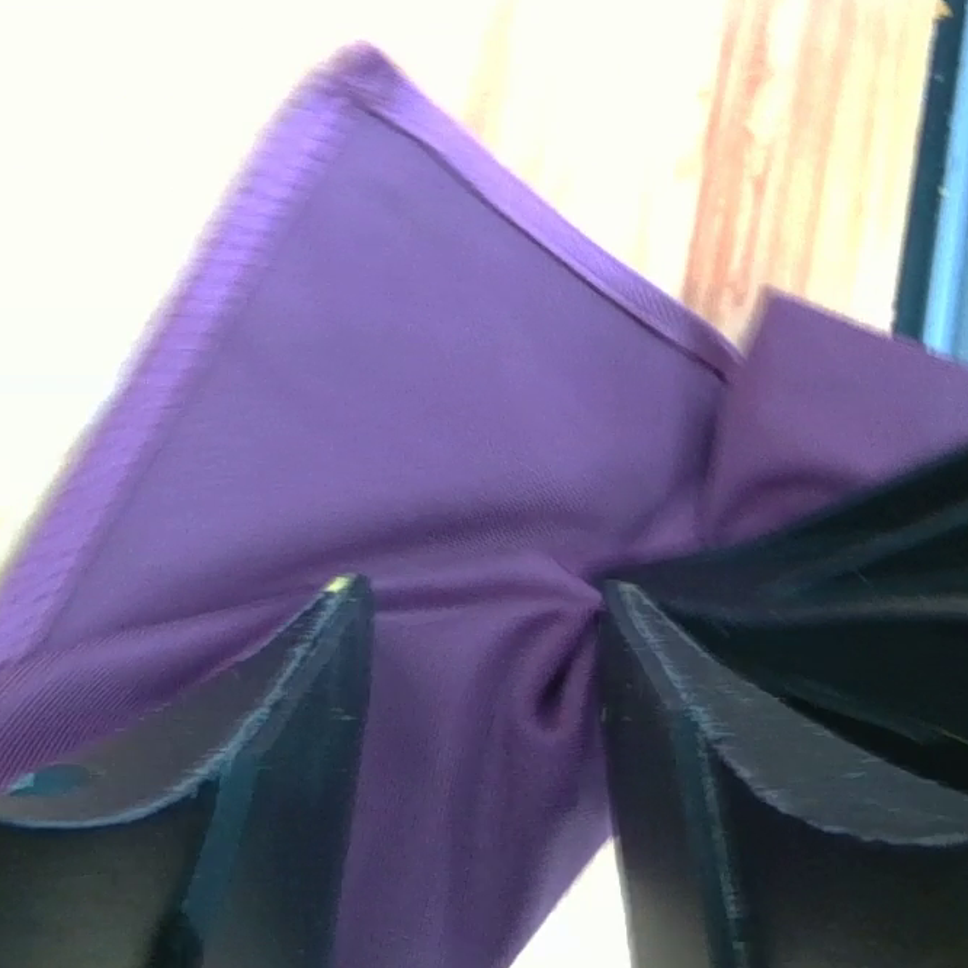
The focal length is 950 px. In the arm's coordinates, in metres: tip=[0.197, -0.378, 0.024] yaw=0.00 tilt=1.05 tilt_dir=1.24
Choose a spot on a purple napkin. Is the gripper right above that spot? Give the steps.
Purple napkin: at (433, 412)
Going straight down, the gripper lands at: (441, 607)
Error right in the picture ≈ -0.002 m
Error up in the picture ≈ 0.034 m
Picture right, in the arm's axes = (cos(yaw), sin(yaw)) = (cos(0.00), sin(0.00)) = (1.000, 0.000)
Picture up, in the arm's axes = (-sin(yaw), cos(yaw)) = (0.000, 1.000)
Move = error right × picture right + error up × picture up = -0.002 × (1.000, 0.000) + 0.034 × (0.000, 1.000) = (-0.002, 0.034) m
New position = tip + move = (0.197, -0.378) + (-0.002, 0.034) = (0.195, -0.344) m
Length of the move = √((-0.002)² + 0.034²) = 0.034 m
Lined up (within 0.02 m)? 0.034 ≥ 0.02, so no
